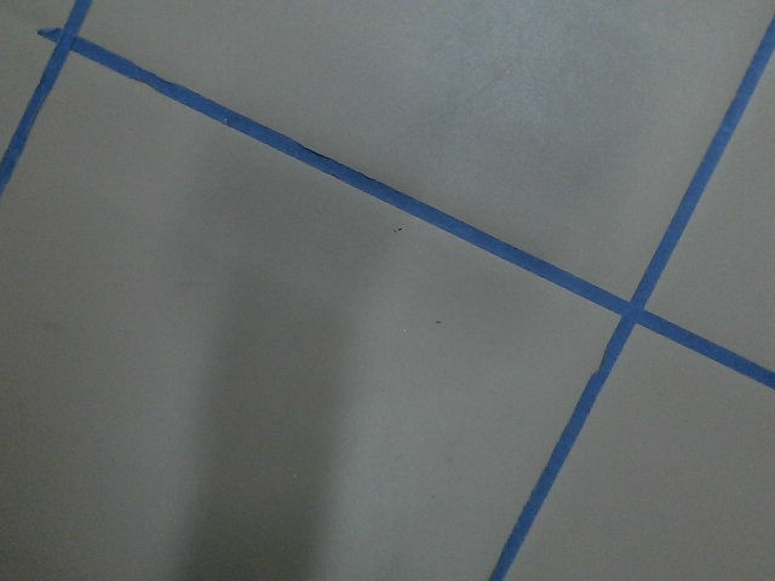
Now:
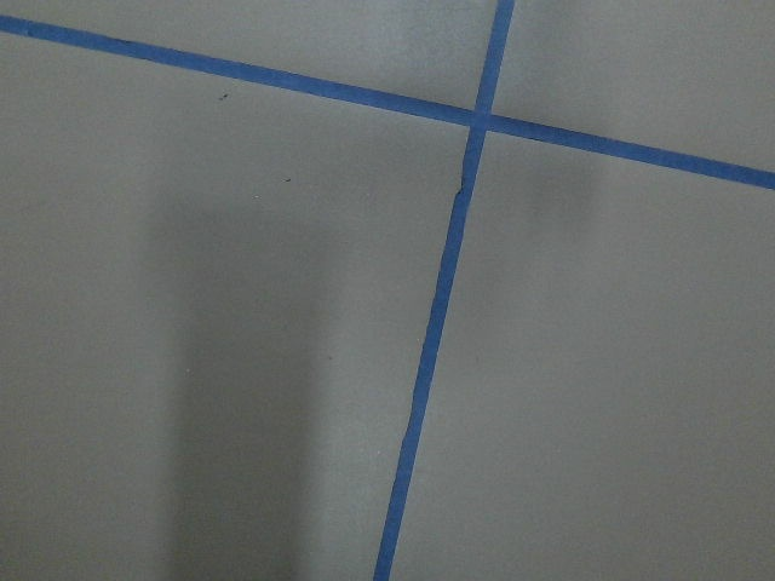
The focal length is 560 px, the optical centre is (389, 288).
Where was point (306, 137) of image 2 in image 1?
[466, 287]
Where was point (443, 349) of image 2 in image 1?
[543, 515]
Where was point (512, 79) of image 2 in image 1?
[672, 282]
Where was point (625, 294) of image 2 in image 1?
[724, 505]
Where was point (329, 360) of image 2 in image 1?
[433, 500]
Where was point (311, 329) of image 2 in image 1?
[423, 467]
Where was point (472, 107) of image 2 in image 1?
[628, 299]
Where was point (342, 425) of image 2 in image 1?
[428, 564]
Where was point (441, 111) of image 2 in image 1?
[598, 295]
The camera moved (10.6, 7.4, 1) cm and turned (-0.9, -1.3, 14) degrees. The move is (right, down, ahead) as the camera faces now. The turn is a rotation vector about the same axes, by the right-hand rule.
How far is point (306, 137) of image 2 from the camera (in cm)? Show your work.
Same point in image 1: (466, 287)
Lens distortion: small
Corrected for the turn = (466, 287) rotated by (0.9, 1.3, -14) degrees = (475, 258)
Parallax in x = 475 - 306 = 169 px
Pixels from centre = 475 - 389 = 86 px
Depth = (focal length * move right - pixels from centre * move ahead) / parallax = (560 * 10.6 - 86 * 1) / 169 = (5936 - 86) / 169 = 5850 / 169 = 34.6 cm
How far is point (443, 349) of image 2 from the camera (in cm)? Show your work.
Same point in image 1: (543, 515)
Lens distortion: small
Corrected for the turn = (543, 515) rotated by (0.9, 1.3, -14) degrees = (605, 461)
Parallax in x = 605 - 443 = 162 px
Pixels from centre = 605 - 389 = 216 px
Depth = (focal length * move right - pixels from centre * move ahead) / parallax = (560 * 10.6 - 216 * 1) / 162 = (5936 - 216) / 162 = 5720 / 162 = 35.3 cm
